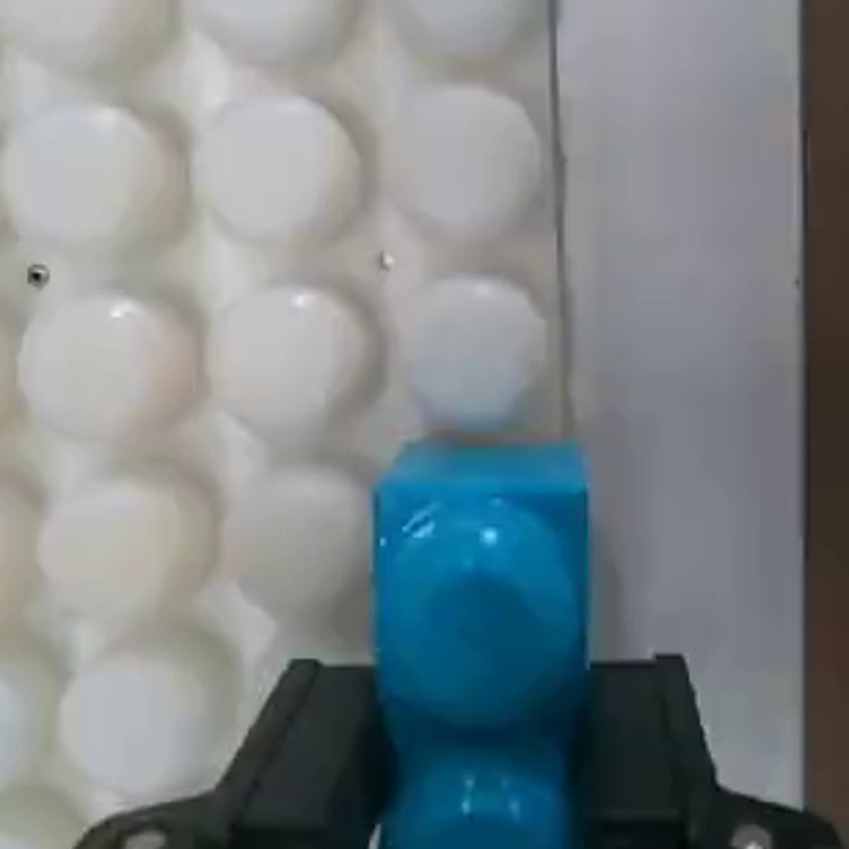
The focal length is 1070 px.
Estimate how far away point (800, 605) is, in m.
0.213
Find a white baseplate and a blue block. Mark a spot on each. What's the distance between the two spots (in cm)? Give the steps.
White baseplate: pixel (114, 155), depth ~ 17.4 cm
Blue block: pixel (481, 527), depth ~ 12.6 cm
Gap across the image ~ 8.3 cm
Depth gap = 17.4 - 12.6 = 4.8 cm
Distance = sqrt(gap across the image**2 + depth gap**2) = sqrt(8.3**2 + 4.8**2) = 9.6 cm
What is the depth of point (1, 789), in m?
0.189
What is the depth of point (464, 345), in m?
0.179
